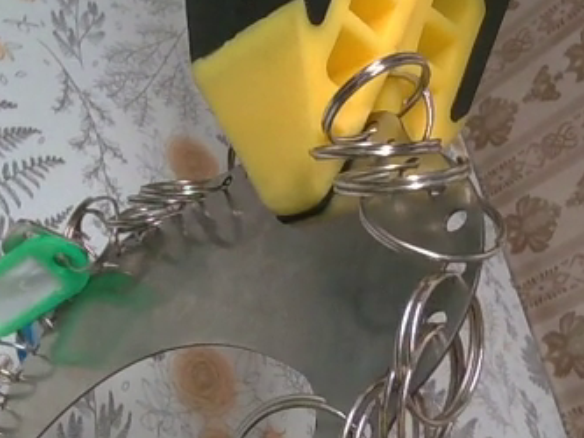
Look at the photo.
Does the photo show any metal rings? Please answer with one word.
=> Yes
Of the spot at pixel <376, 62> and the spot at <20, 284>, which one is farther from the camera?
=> spot at <20, 284>
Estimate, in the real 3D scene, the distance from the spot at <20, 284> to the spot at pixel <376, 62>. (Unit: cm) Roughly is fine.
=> 13
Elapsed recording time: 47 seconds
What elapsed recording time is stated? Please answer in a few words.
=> 47 seconds
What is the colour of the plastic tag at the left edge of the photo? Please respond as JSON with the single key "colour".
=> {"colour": "green"}
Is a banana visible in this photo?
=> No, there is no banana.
